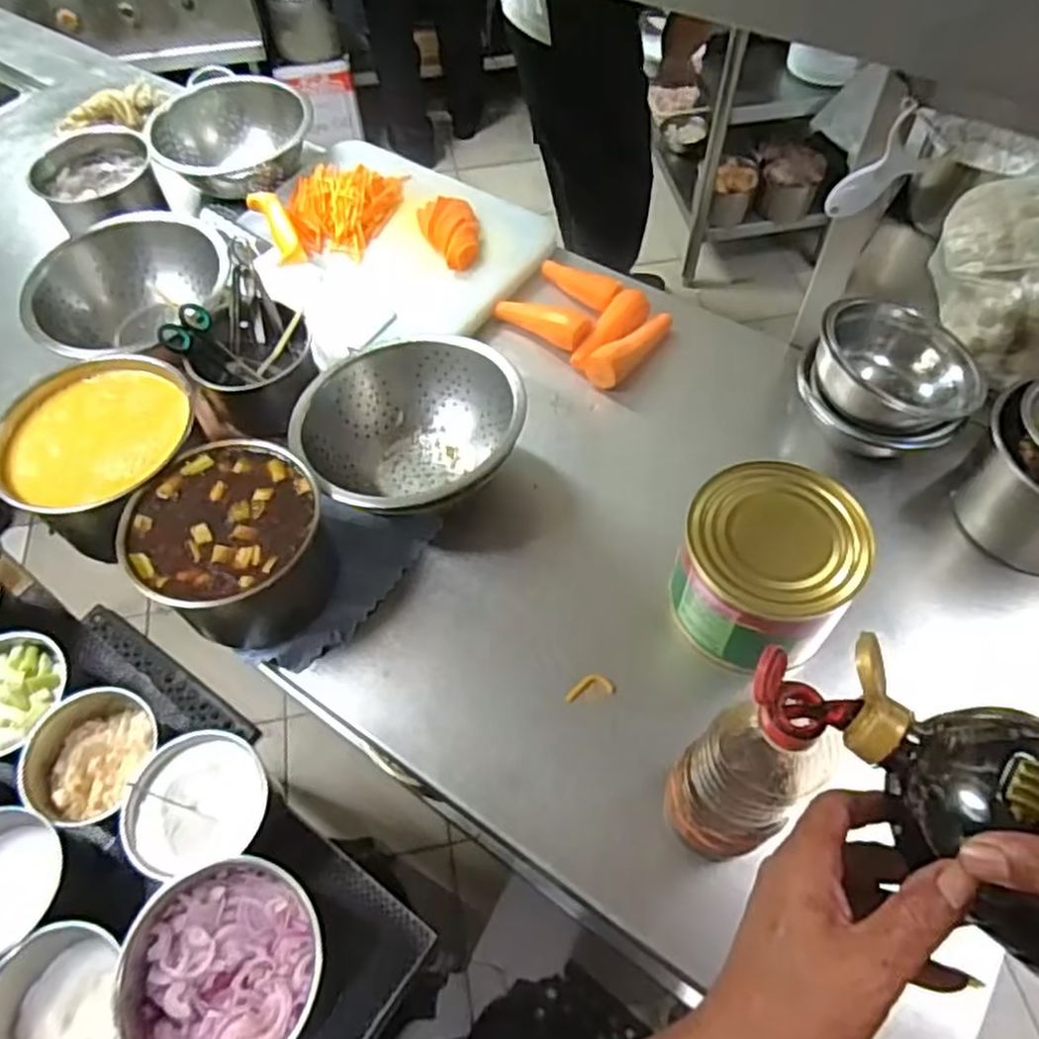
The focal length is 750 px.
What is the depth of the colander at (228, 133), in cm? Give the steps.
Opposite edges: (145, 132), (309, 132)
Actual size ~ 23.7 cm
Size in pixels = 309 - 145 = 164 px
Depth = focal length * actual size / size in pixels = 750 * 23.7 / 164 = 108.4 cm
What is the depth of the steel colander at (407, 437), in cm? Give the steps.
Opposite edges: (288, 425), (524, 425)
Actual size ~ 24.9 cm
Size in pixels = 524 - 288 = 236 px
Depth = focal length * actual size / size in pixels = 750 * 24.9 / 236 = 79.1 cm
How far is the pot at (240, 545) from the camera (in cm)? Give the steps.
Opposite edges: (115, 549), (335, 551)
Actual size ~ 21.1 cm
Size in pixels = sqrt((335 - 115)**2 + (551 - 549)**2) = 220 px
Depth = focal length * actual size / size in pixels = 750 * 21.1 / 220 = 71.9 cm
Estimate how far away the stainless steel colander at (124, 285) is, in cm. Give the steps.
Opposite edges: (29, 335), (222, 238)
Actual size ~ 26.2 cm
Size in pixels = sqrt((222 - 29)**2 + (335 - 238)**2) = 216 px
Depth = focal length * actual size / size in pixels = 750 * 26.2 / 216 = 91.0 cm
